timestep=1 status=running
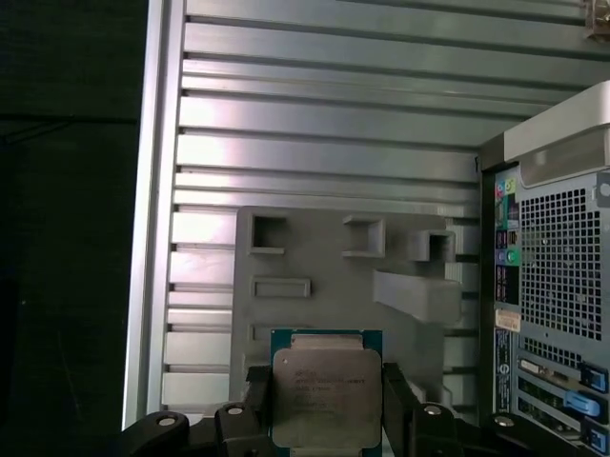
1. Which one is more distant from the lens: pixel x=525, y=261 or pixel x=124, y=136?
pixel x=124, y=136
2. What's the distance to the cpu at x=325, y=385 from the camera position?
14.7 cm
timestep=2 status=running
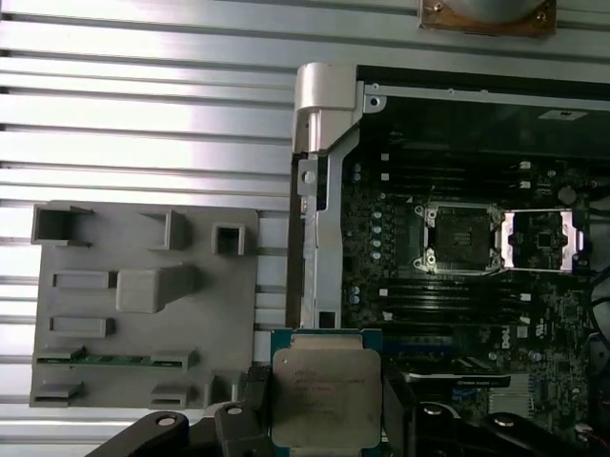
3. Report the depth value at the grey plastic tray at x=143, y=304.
25.0 cm
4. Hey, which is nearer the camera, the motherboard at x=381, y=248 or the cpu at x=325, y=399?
the cpu
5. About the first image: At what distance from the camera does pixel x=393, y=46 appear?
41.2 cm
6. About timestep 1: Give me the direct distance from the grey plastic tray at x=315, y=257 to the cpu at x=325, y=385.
23.9 cm
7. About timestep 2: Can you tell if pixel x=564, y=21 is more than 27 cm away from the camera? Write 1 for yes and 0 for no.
1
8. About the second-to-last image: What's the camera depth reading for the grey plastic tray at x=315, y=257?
38.4 cm
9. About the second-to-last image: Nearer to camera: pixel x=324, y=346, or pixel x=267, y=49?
pixel x=324, y=346
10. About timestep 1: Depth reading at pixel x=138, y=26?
123.0 cm
